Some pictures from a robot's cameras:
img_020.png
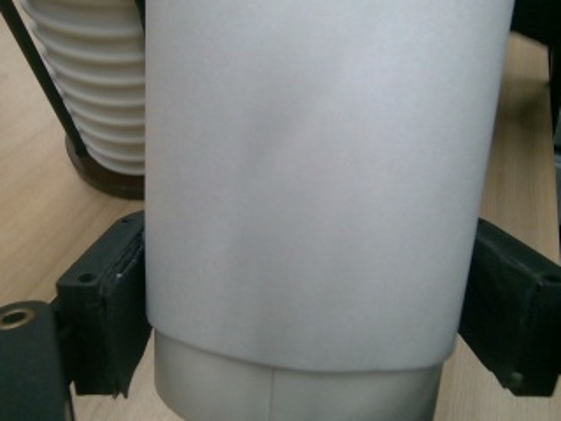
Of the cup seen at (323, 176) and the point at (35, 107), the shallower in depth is the cup seen at (323, 176).
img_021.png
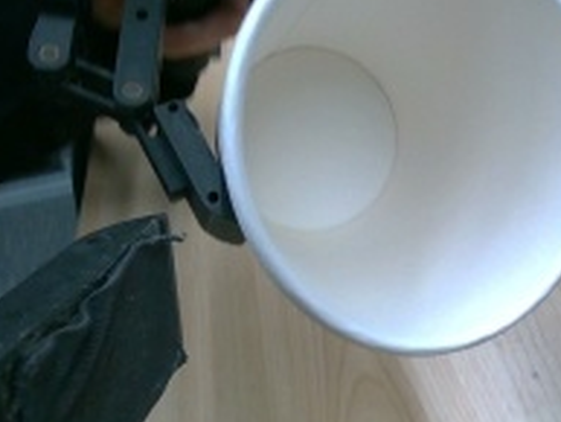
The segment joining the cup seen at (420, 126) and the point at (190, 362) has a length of 6 inches.
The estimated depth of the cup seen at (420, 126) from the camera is 7 inches.
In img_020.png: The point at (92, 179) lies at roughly 9 inches from the camera.
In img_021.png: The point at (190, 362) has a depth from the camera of 11 inches.
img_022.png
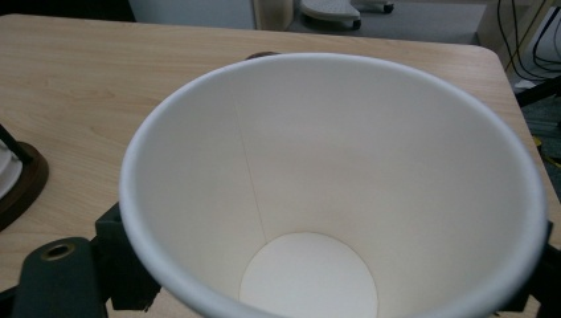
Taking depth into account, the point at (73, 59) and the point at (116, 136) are 8 inches apart.
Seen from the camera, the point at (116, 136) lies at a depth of 10 inches.
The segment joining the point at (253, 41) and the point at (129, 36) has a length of 8 inches.
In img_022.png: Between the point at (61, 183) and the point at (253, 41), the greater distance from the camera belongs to the point at (253, 41).
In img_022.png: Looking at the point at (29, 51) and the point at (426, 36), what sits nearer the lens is the point at (29, 51).
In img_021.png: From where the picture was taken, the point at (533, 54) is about 5 inches away.
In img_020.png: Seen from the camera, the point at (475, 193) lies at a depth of 3 inches.
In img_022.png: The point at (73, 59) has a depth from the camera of 15 inches.
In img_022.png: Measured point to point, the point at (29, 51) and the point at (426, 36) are 66 inches apart.
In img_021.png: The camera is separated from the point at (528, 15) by 5 inches.
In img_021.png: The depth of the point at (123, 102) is 7 inches.
